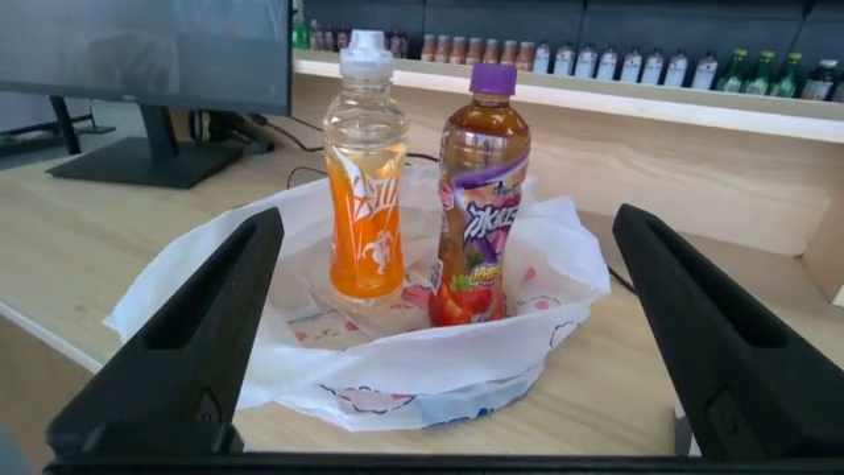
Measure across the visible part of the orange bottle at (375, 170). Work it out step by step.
Physical size: about 5.9 cm
Edge pixels: (327, 170), (402, 170)
Size in the image = 402 - 327 = 75 px
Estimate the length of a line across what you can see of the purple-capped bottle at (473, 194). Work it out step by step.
Physical size: about 5.9 cm
Edge pixels: (440, 192), (521, 199)
Size in the image = sqrt((521 - 440)^2 + (199 - 192)^2) = 81 px
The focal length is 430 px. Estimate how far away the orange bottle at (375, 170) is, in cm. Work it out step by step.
Depth = focal length * physical size / size in the image = 430 * 5.9 / 75 = 33.8 cm
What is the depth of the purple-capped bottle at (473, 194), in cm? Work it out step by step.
Depth = focal length * physical size / size in the image = 430 * 5.9 / 81 = 31.3 cm
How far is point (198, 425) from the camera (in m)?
0.061
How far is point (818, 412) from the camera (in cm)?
6.4
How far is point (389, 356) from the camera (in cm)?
27.9
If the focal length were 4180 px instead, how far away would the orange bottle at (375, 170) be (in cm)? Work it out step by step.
Depth = focal length * physical size / size in the image = 4180 * 5.9 / 75 = 328.8 cm
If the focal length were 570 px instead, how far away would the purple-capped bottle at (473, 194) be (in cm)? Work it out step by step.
Depth = focal length * physical size / size in the image = 570 * 5.9 / 81 = 41.5 cm
